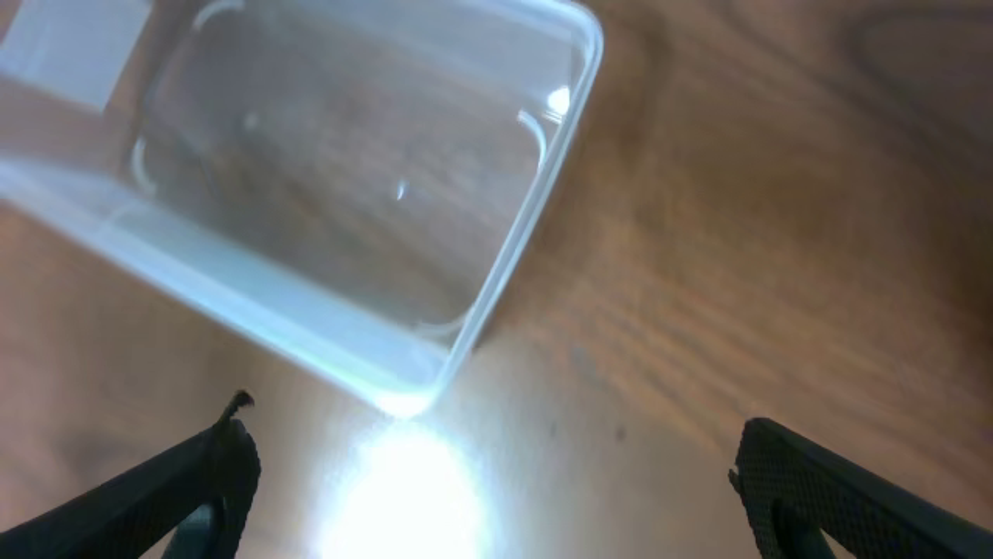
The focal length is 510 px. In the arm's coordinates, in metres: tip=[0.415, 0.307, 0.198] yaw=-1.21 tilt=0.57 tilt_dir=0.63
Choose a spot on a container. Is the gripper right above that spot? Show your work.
Container: pixel (295, 152)
Spot straight below the gripper: (552, 377)
Offset right in the image ~ -0.169 m
Offset up in the image ~ 0.144 m
Image right, in the arm's axes = (cos(yaw), sin(yaw)) = (cos(-1.21), sin(-1.21)) = (0.353, -0.936)
Image up, in the arm's axes = (-sin(yaw), cos(yaw)) = (0.936, 0.353)
Move = offset right * image right + offset up * image up = -0.169 * (0.353, -0.936) + 0.144 * (0.936, 0.353) = (0.075, 0.209) m
Goal = tip + move = (0.415, 0.307) + (0.075, 0.209) = (0.490, 0.516) m
Length of the move = sqrt(0.075**2 + 0.209**2) = 0.222 m
Lined up (within 0.02 m)? 0.222 >= 0.02, so no
